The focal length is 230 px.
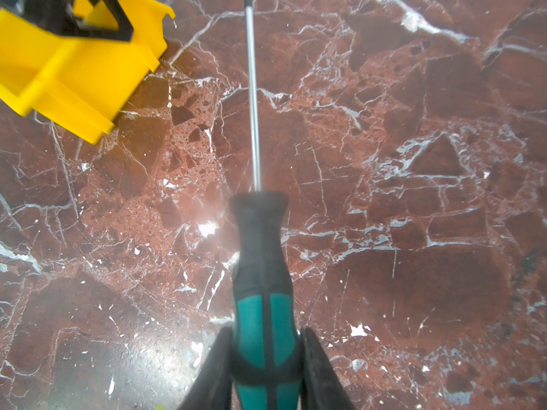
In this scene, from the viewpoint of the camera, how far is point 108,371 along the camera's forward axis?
0.686 ft

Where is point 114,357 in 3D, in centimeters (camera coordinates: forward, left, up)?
(21.1, 15.1, -13.5)

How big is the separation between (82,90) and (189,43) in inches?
5.32

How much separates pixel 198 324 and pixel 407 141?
0.830 feet

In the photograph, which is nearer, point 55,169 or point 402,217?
point 402,217

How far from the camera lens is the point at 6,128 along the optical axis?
11.70 inches

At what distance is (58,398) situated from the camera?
209 mm

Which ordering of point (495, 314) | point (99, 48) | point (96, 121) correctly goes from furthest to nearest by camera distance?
1. point (96, 121)
2. point (99, 48)
3. point (495, 314)

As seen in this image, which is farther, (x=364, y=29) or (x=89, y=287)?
(x=364, y=29)

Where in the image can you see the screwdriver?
(260,248)

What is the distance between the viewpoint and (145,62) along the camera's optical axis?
0.895ft

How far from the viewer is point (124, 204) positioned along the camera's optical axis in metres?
0.247

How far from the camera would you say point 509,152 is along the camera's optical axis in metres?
0.210

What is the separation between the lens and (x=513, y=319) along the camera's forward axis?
0.597 feet

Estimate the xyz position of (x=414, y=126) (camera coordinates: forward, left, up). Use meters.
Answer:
(0.227, -0.135, 0.070)

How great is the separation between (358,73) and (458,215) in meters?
0.161

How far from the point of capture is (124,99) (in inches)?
10.76

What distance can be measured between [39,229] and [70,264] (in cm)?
6.2
